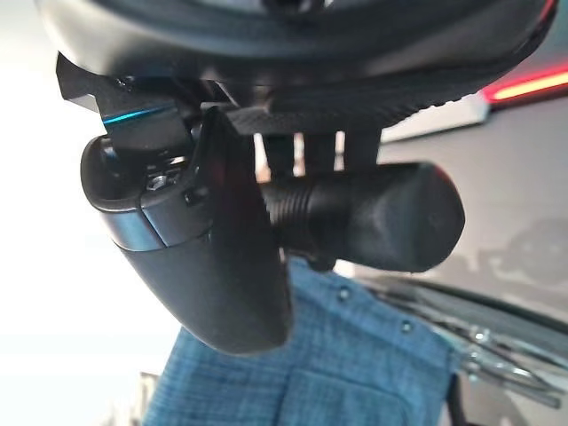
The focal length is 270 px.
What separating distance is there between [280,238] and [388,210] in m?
0.040

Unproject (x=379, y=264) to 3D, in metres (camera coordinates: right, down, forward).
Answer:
(0.030, 0.013, 0.083)

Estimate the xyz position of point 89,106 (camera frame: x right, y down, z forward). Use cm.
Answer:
(-4.3, -2.6, 6.0)

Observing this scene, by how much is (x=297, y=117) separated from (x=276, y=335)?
2.70 inches

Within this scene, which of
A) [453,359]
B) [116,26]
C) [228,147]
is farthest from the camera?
[453,359]

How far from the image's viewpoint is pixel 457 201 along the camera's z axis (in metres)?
0.092

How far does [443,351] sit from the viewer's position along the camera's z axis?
0.963 feet

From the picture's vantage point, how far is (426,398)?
0.265 m

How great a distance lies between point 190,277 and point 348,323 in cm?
19.8

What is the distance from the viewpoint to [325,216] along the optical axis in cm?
9.2

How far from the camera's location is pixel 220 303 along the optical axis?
0.235 ft

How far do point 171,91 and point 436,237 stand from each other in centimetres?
8.3

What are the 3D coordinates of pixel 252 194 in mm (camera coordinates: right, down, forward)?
(-9, -8, 75)

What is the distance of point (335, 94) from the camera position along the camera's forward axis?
0.061 metres

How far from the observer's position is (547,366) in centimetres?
26.2

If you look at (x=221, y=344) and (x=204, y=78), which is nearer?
(x=204, y=78)

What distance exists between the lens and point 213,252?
6.4 centimetres

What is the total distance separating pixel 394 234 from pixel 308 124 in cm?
4.2

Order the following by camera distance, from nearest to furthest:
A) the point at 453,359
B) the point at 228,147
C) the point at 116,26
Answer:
the point at 116,26 → the point at 228,147 → the point at 453,359

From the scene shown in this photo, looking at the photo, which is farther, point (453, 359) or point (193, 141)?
point (453, 359)

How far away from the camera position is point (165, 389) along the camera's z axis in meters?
0.158

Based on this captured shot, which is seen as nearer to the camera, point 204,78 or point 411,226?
point 204,78

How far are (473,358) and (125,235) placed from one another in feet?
1.249
